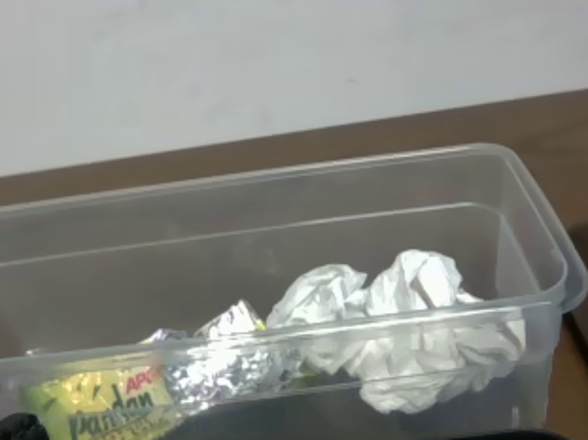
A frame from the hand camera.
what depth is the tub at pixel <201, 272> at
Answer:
14.0 inches
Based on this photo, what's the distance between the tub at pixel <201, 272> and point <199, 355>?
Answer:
5.2 inches
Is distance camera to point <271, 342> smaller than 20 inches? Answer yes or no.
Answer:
yes
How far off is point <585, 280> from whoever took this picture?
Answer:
8.5 inches
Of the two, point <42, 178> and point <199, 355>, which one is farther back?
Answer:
point <42, 178>
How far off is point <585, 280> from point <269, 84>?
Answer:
16.9 inches
